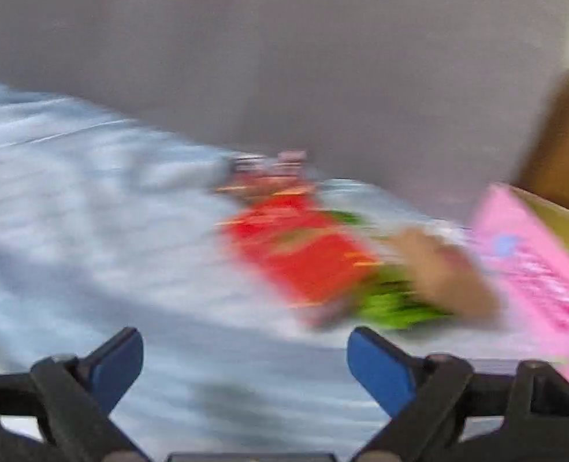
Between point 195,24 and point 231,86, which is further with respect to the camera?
point 231,86

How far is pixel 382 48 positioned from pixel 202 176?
21.2 centimetres

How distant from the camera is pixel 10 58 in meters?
0.347

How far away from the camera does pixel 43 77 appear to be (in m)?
0.364

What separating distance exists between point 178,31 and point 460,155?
321 millimetres

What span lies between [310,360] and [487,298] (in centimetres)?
13.3

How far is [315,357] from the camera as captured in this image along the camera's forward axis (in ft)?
0.703

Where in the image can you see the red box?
(298, 253)

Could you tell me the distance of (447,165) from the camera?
1.481 feet

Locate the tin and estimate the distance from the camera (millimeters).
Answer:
(542, 277), 333 millimeters

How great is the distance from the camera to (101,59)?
364mm

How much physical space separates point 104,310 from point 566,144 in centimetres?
50.9

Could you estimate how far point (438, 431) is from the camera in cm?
6.9

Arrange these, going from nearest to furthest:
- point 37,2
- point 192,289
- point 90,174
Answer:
point 192,289, point 90,174, point 37,2

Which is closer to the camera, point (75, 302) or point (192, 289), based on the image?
point (75, 302)

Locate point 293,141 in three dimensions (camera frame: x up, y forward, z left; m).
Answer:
(0.090, 0.427, -0.010)

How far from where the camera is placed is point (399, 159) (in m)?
0.445

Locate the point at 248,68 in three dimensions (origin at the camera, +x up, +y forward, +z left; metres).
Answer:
(0.154, 0.385, 0.033)

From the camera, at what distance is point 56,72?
364 mm
